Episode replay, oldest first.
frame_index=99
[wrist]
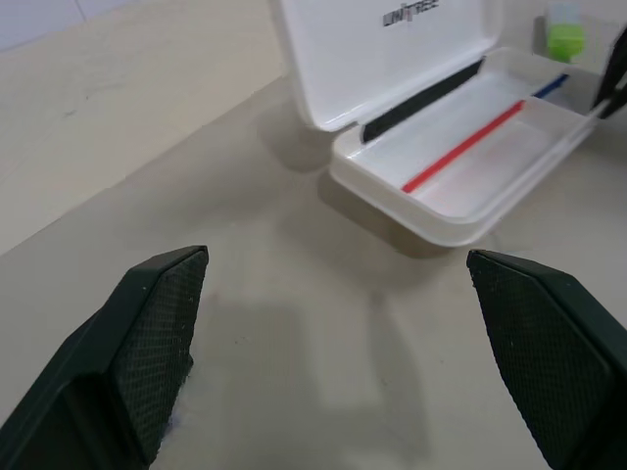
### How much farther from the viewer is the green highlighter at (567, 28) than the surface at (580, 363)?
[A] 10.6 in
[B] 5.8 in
A

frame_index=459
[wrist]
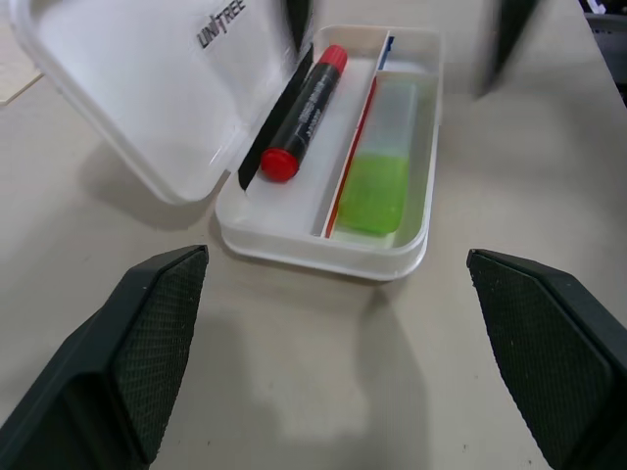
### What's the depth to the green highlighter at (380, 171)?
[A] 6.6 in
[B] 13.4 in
A

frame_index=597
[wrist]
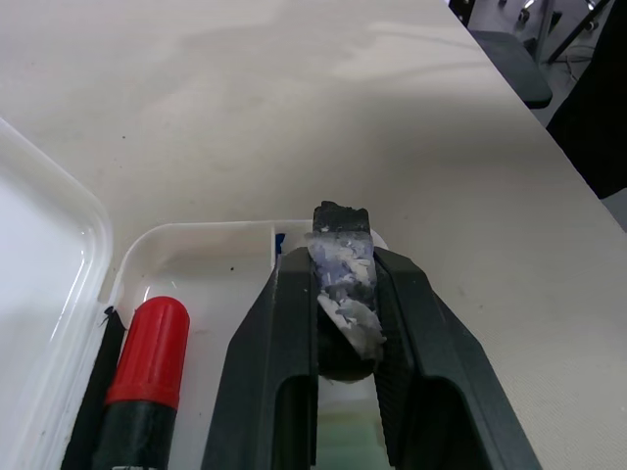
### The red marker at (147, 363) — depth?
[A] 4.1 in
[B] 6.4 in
A

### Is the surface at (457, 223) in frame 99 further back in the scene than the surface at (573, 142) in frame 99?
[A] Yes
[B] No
B

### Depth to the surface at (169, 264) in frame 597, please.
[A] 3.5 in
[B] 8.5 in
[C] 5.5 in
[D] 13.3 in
C

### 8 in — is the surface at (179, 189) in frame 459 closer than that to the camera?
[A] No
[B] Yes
B

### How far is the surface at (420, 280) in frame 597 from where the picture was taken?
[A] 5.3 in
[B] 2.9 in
B

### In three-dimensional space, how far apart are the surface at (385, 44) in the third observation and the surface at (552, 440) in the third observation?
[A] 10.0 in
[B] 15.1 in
A

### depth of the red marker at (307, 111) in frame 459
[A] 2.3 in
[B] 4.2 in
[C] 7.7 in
C

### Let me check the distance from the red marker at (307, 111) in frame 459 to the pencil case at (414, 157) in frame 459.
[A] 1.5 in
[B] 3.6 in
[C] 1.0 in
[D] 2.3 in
D

